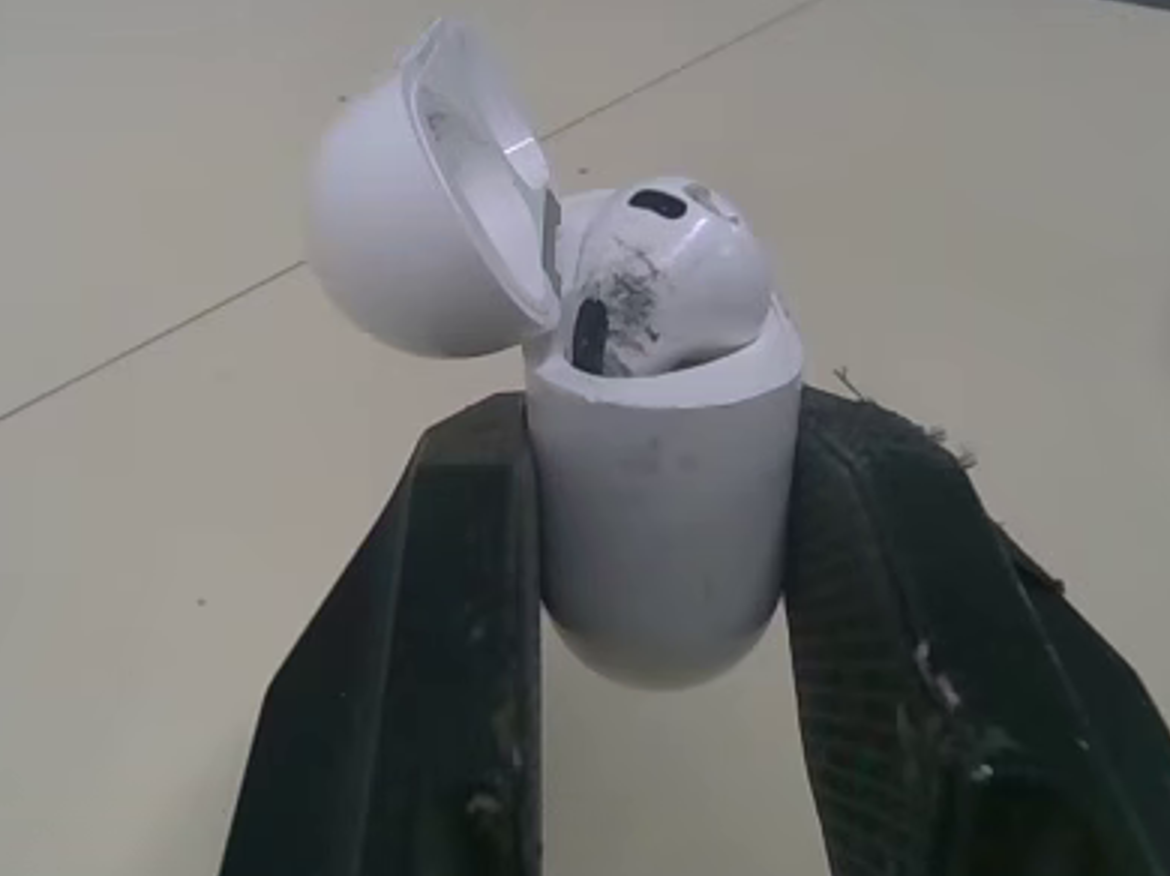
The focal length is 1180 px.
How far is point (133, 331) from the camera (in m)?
0.271
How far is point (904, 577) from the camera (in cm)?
6.7
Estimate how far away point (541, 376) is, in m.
0.079
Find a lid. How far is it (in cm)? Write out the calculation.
Position in the image: (430, 205)
Opposite edges: (426, 34), (436, 355)
Apparent size = sqrt((436 - 426)^2 + (355 - 34)^2) = 321 px
Physical size ≈ 2.1 cm
Depth = focal length * physical size / apparent size = 1180 * 2.1 / 321 = 7.7 cm
